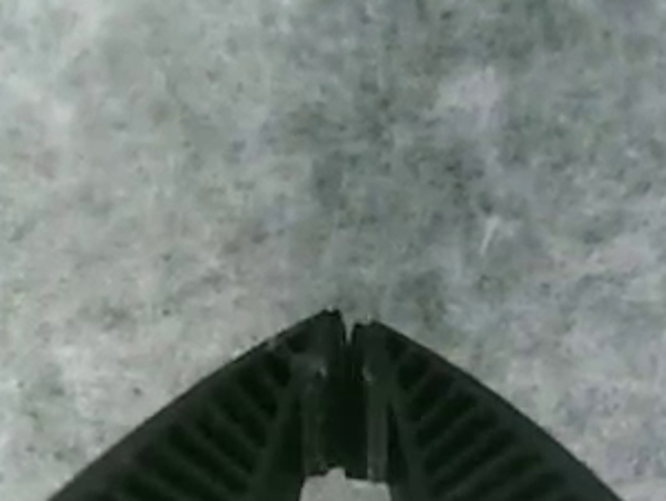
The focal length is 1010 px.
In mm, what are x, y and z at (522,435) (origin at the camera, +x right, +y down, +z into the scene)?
(19, 19, 103)

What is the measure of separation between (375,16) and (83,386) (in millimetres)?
62

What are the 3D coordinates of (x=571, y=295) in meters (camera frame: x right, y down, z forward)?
(0.030, 0.006, 0.128)

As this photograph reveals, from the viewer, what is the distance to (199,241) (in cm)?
12.8

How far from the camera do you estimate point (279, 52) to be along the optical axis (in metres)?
0.119

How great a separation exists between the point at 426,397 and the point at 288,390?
0.015 m

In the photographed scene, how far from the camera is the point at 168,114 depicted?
12.2 cm

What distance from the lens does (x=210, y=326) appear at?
132 mm

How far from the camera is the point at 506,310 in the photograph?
0.424 ft

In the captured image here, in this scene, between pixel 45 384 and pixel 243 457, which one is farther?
pixel 45 384

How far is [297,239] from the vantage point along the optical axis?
0.127 metres

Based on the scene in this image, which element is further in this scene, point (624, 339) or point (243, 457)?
point (624, 339)

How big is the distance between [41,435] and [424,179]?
0.204 feet

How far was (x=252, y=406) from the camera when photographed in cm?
11.2

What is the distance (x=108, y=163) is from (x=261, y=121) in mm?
20

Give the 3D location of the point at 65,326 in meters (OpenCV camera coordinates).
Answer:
(-0.034, 0.010, 0.134)

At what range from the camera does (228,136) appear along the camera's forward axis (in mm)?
123

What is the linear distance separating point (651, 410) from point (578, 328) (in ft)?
0.056

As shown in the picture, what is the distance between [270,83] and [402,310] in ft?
0.111

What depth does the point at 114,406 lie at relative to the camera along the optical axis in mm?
138
